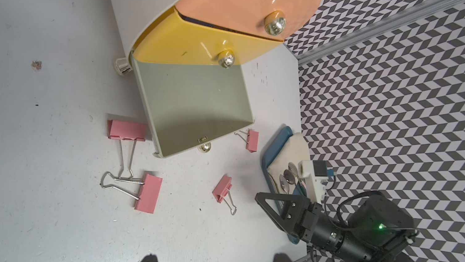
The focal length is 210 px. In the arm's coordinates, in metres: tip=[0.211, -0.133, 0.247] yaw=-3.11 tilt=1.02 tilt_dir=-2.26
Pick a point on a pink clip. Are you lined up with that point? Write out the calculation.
Pink clip: at (122, 129)
Going straight down, the gripper lands at: (205, 259)
Gap right in the picture ≈ 0.056 m (measured in the arm's xy plane; from this camera angle, the point appears left of the landing spot)
Gap up in the picture ≈ 0.110 m
Picture right, in the arm's axes = (cos(yaw), sin(yaw)) = (cos(-3.11), sin(-3.11)) = (-1.000, -0.032)
Picture up, in the arm's axes = (-sin(yaw), cos(yaw)) = (0.032, -1.000)
Move = gap right × picture right + gap up × picture up = 0.056 × (-1.000, -0.032) + 0.110 × (0.032, -1.000) = (-0.052, -0.112) m
New position = tip + move = (0.211, -0.133) + (-0.052, -0.112) = (0.159, -0.245) m
Length of the move = √((-0.052)² + (-0.112)²) = 0.123 m
Lined up (within 0.02 m)? 0.123 ≥ 0.02, so no
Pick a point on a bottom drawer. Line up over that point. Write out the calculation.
Bottom drawer: at (195, 98)
Going straight down, the gripper lands at: (205, 259)
Gap right in the picture ≈ 0.164 m (measured in the arm's xy plane; from this camera angle, the point appears left of the landing spot)
Gap up in the picture ≈ 0.177 m
Picture right, in the arm's axes = (cos(yaw), sin(yaw)) = (cos(-3.11), sin(-3.11)) = (-1.000, -0.032)
Picture up, in the arm's axes = (-sin(yaw), cos(yaw)) = (0.032, -1.000)
Move = gap right × picture right + gap up × picture up = 0.164 × (-1.000, -0.032) + 0.177 × (0.032, -1.000) = (-0.158, -0.182) m
New position = tip + move = (0.211, -0.133) + (-0.158, -0.182) = (0.053, -0.315) m
Length of the move = √((-0.158)² + (-0.182)²) = 0.241 m
Already lined up (within 0.02 m)? 0.241 ≥ 0.02, so no
